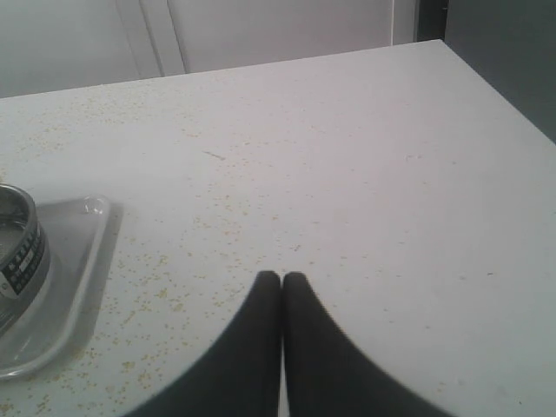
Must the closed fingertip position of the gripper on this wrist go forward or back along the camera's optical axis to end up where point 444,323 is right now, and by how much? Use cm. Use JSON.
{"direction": "forward", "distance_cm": 17.3}

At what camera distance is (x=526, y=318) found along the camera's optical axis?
0.949 ft

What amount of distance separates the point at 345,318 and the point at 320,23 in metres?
0.796

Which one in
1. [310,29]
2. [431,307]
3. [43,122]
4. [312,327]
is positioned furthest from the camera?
[310,29]

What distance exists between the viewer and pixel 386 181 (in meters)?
0.420

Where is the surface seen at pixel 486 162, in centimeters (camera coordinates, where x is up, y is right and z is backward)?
(3.3, 20.7, -42.5)

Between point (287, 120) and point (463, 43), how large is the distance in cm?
45.1

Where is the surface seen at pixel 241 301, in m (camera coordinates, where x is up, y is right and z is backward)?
(-0.081, -0.027, -0.327)

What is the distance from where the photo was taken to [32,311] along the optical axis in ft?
1.104

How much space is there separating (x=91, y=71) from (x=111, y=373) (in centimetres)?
84.9

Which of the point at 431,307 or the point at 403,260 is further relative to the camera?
the point at 403,260

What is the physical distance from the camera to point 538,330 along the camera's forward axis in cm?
28.2

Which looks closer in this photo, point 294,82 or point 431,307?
point 431,307

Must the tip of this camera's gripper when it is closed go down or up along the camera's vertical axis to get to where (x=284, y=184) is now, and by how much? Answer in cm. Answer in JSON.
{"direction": "up", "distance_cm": 4.5}

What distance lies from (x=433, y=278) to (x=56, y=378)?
27.8 cm

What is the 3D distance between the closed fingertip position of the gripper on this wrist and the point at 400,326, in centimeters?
20.2

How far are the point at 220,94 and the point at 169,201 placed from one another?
9.58 inches

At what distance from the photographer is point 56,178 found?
494 mm

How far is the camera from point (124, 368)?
0.296 metres

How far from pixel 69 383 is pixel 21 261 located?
0.098 m

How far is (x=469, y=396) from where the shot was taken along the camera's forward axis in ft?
0.835

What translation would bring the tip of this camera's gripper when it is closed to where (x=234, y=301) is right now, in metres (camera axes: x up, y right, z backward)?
(-0.047, -0.034, -0.209)

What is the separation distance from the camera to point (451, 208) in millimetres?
378

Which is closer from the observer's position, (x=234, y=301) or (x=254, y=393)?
(x=254, y=393)

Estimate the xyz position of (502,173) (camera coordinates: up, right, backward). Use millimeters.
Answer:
(21, 214, -408)

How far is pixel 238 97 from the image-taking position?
604 millimetres

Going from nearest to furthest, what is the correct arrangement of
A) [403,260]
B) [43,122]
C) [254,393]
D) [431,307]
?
1. [254,393]
2. [431,307]
3. [403,260]
4. [43,122]
